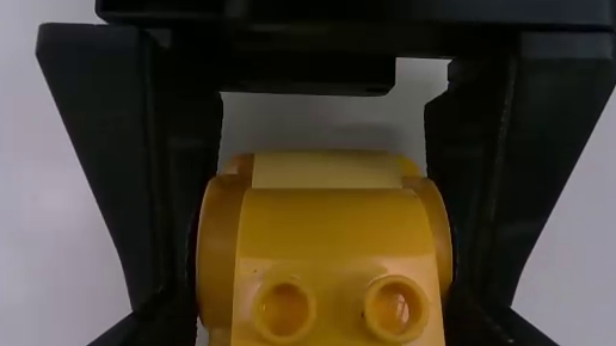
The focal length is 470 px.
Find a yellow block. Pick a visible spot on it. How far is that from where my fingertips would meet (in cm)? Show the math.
Where the fingertips would meet: at (321, 307), depth ≈ 9.5 cm
Yellow block: at (324, 283), depth ≈ 7.5 cm
Forward = object depth − fingertip depth = 7.5 − 9.5 = -2.0 cm
Right of the fingertips ≈ 0.0 cm
Down from the fingertips ≈ -1.1 cm
Straight-line distance = √(forward² + right² + down²) = √((-2.0)² + 0.0² + (-1.1)²) = 2.3 cm
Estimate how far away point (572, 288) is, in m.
0.140
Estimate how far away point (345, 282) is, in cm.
7.5
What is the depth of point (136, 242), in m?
0.085
